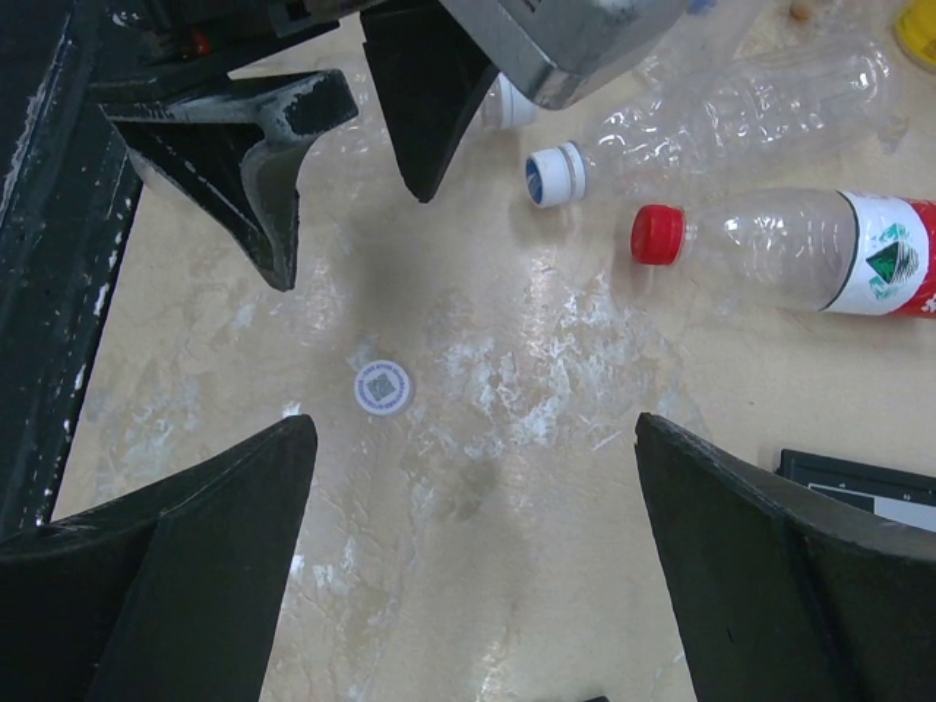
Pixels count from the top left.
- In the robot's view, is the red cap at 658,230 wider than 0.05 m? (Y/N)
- N
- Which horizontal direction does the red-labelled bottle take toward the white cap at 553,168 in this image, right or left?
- Left
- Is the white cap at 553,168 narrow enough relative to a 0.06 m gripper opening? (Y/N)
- Y
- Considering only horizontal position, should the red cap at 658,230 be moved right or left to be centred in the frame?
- Left
